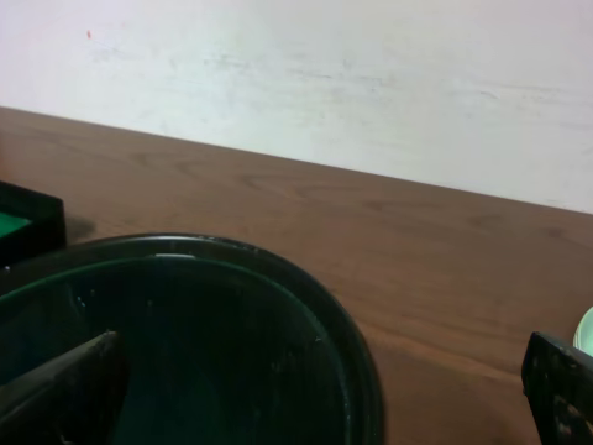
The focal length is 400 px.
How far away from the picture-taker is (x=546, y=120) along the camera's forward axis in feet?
1.61

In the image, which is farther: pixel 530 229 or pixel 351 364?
pixel 530 229

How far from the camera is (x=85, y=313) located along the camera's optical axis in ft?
1.15

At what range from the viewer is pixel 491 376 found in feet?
0.97

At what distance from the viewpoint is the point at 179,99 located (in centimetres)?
70.7

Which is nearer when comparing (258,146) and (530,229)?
(530,229)

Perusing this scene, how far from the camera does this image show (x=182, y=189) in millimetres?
564

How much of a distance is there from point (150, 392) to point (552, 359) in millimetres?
271

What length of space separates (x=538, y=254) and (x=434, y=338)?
0.652 ft

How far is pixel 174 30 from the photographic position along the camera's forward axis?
65.2 centimetres

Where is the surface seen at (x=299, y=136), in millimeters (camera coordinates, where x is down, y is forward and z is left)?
(-138, 643, -6)

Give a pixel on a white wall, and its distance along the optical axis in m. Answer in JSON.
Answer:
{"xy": [358, 85], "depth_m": 0.570}

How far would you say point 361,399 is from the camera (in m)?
0.27

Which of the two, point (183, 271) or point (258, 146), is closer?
point (183, 271)

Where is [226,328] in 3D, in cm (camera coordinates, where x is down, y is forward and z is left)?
(8.7, 33.4, 5.7)

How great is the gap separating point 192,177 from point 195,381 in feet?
1.21

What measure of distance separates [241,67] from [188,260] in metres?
0.36

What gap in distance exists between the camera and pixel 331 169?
631mm
